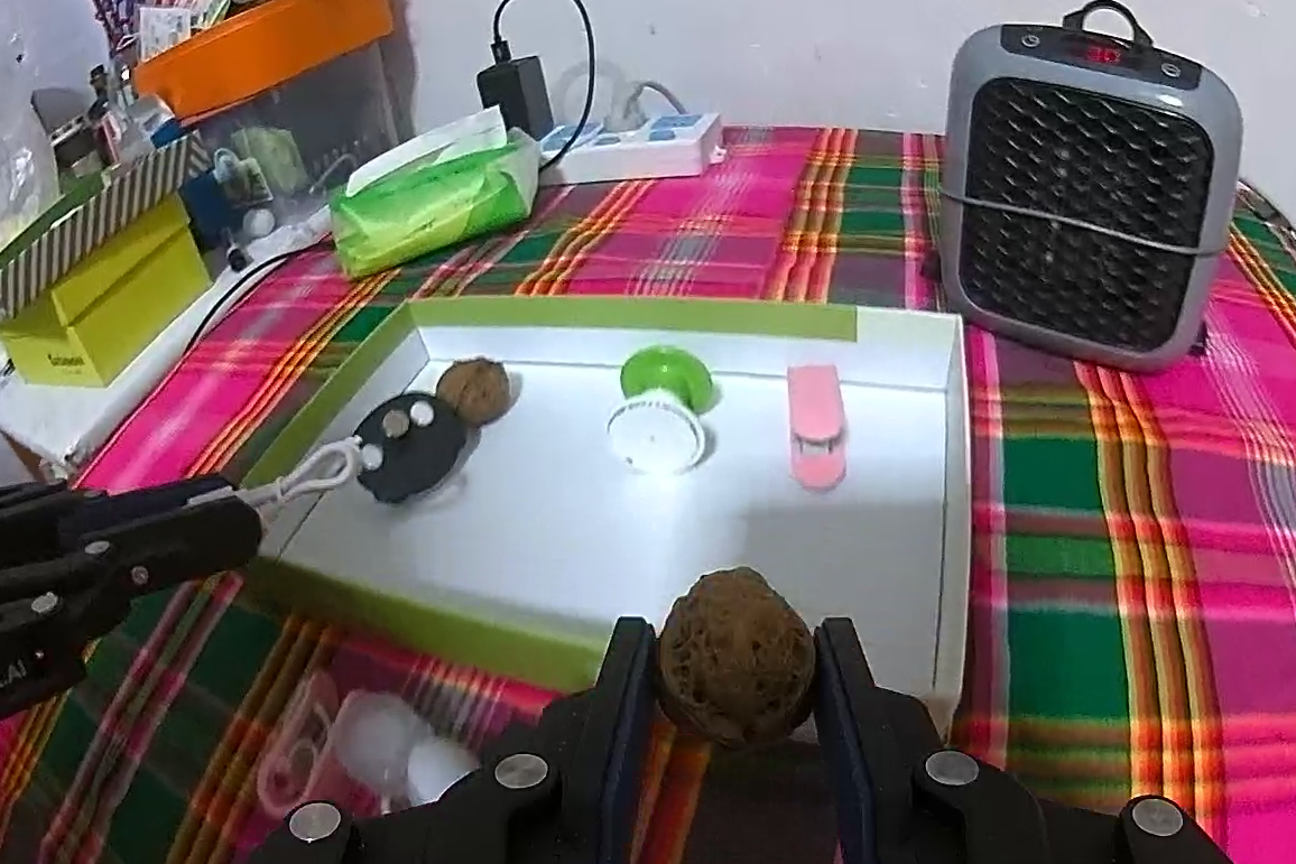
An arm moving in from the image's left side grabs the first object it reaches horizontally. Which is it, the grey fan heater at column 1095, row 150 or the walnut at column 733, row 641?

the walnut

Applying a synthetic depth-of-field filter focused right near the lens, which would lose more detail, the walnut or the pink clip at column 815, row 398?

the pink clip

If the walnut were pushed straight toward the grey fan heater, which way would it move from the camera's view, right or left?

right

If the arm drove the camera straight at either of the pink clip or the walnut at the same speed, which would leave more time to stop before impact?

the pink clip

